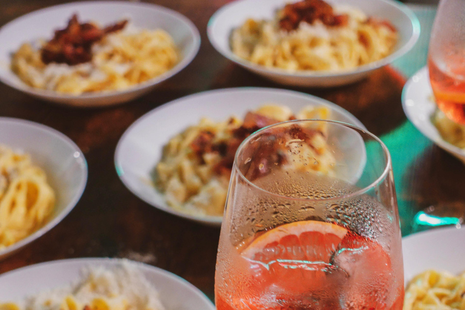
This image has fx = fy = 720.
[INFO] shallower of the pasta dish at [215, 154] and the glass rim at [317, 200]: The glass rim
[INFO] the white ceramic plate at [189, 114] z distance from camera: 66 cm
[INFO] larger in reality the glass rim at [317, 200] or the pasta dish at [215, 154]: The pasta dish
